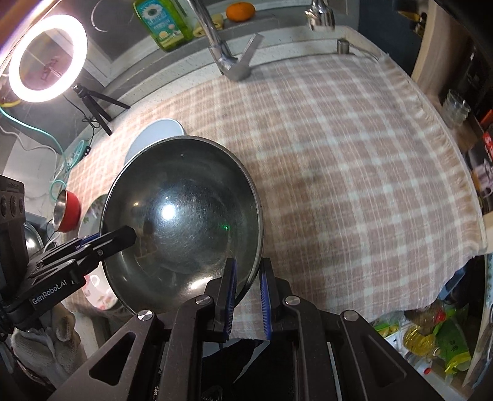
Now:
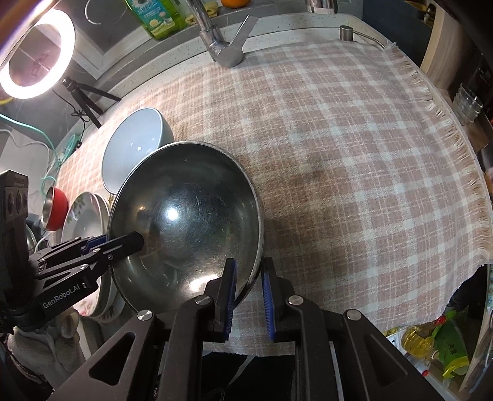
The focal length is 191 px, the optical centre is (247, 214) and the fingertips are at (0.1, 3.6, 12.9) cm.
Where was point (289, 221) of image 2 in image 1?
[293, 217]
